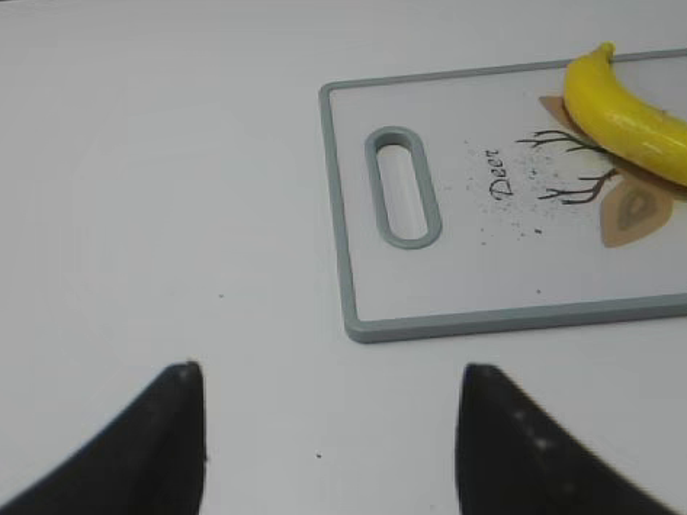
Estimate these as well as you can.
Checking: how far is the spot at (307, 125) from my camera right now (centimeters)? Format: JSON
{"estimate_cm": 52.8}
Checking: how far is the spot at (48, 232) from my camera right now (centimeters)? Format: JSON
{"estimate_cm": 47.1}
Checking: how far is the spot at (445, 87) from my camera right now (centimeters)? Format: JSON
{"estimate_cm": 54.1}
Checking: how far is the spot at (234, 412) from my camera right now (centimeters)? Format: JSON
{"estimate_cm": 38.4}
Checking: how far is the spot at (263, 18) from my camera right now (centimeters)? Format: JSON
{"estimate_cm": 62.3}
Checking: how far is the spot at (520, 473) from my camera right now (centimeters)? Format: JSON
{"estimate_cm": 9.0}
